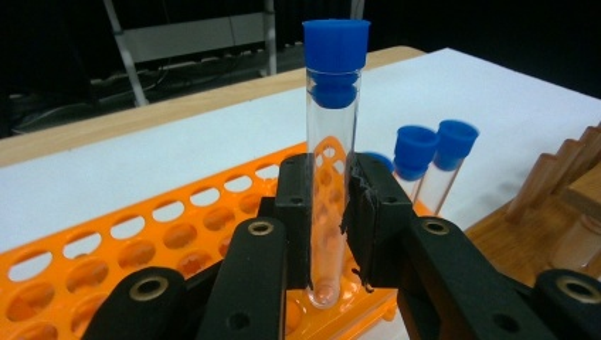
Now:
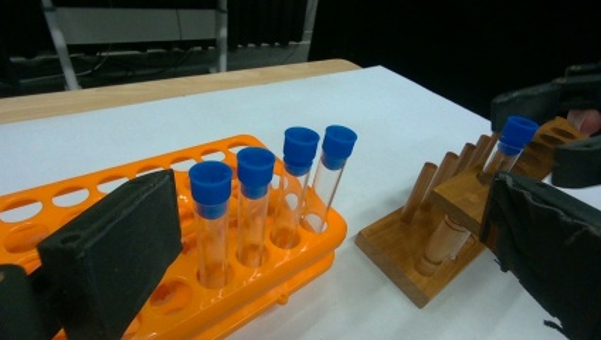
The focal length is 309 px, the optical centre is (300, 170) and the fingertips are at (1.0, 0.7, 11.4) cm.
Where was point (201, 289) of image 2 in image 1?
[311, 308]
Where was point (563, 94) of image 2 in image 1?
out of view
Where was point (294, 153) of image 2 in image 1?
[408, 156]
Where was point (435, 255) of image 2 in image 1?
[567, 263]
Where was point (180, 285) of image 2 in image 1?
[291, 303]
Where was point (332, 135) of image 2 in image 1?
[448, 132]
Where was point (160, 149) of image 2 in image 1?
[239, 157]
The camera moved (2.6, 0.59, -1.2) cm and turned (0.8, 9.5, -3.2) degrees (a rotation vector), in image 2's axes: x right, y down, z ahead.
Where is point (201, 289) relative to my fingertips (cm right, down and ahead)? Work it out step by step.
Match in image 1: (311, 308)
Lens distortion: small
Without the rotation = (311, 308) rotated by (-0.8, -9.5, 3.2) degrees = (251, 314)
Parallax in x = 251 - 201 = 50 px
Pixels from centre = 251 - 300 = -49 px
Depth = (focal length * move right - pixels from centre * move ahead) / parallax = (309 * 2.6 - (-49) * (-1.2)) / 50 = (803.4 - 58.8) / 50 = 744.6 / 50 = 14.9 cm
Right of the camera = (x - centre x) * depth / focal length = (201 - 300) * 14.9 / 309 = -4.8 cm
Down from the camera = (y - centre y) * depth / focal length = (289 - 170) * 14.9 / 309 = 5.7 cm
From the fingertips = (right, down, depth) - fingertips = (-4.8, 5.7, 14.9) - (1.0, 0.7, 11.4) = (-5.8, 5.0, 3.5) cm
Would the fingertips close on that exact spot? no
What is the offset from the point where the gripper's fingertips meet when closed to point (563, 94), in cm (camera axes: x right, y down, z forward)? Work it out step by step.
Match in image 1: out of view, so can't triangulate
Depth: about 20.0 cm
Right of the camera: about 17.2 cm
Down from the camera: about -5.0 cm
From the fingertips = (right, down, depth) - fingertips = (17.2, -5.0, 20.0) - (1.0, 0.7, 11.4) = (16.2, -5.7, 8.6) cm
Would the fingertips close on that exact spot? no
